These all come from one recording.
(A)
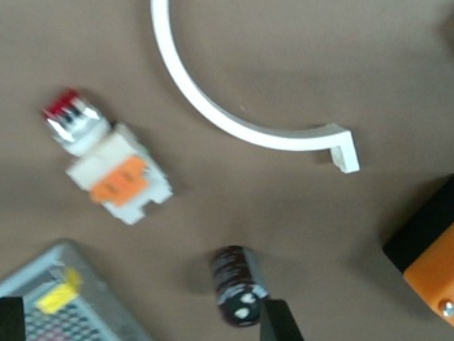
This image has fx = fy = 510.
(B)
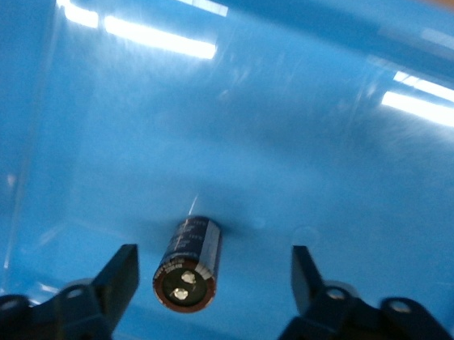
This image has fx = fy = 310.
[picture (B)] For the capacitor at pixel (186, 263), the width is 2.9cm.
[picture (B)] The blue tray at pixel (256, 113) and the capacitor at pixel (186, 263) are 8.5cm apart.
